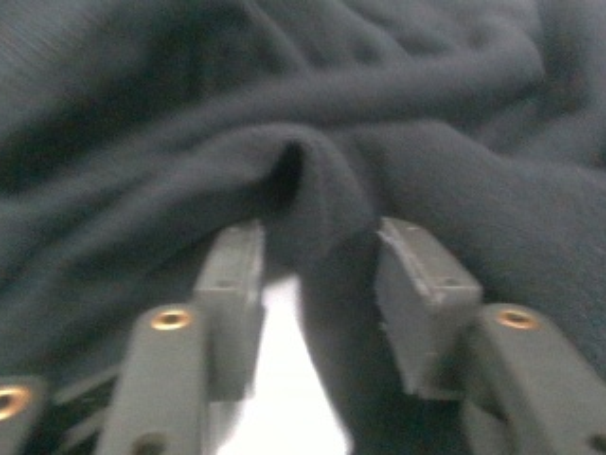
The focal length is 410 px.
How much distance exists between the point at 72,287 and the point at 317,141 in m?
0.065

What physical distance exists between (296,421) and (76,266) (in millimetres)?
63

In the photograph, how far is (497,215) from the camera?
10.1 centimetres

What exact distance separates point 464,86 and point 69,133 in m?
0.133

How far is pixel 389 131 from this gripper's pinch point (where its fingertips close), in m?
0.042

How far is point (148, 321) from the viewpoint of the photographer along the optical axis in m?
0.066

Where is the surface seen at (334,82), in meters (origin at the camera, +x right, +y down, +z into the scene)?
(0.009, -0.045, 0.127)

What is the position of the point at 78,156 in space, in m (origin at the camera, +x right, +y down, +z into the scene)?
(-0.054, -0.017, 0.095)

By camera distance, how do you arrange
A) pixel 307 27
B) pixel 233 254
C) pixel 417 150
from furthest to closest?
pixel 307 27 → pixel 417 150 → pixel 233 254

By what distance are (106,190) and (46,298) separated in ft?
0.089

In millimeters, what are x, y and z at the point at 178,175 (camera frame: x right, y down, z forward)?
(-29, -12, 94)

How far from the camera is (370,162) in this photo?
0.117 metres

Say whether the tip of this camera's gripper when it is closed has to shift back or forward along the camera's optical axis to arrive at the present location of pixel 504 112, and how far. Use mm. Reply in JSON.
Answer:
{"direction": "forward", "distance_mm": 57}

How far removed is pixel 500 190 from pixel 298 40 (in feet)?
0.264

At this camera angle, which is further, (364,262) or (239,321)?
(364,262)

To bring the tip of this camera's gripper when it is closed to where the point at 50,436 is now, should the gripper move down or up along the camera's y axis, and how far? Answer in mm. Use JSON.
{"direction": "down", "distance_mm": 22}

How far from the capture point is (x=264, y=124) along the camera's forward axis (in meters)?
0.113

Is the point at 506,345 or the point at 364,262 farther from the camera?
the point at 364,262

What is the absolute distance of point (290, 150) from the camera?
9.8cm

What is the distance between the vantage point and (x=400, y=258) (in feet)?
0.290

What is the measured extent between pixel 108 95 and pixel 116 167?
0.055 ft

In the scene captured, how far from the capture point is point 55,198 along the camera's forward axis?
0.090 metres

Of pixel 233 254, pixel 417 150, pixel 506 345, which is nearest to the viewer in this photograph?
pixel 506 345

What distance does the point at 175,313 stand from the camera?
0.069 meters

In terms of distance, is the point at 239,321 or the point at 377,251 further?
the point at 377,251

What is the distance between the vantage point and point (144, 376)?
5.6cm

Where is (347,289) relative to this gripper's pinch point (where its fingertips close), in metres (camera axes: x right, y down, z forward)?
(0.007, 0.007, -0.013)
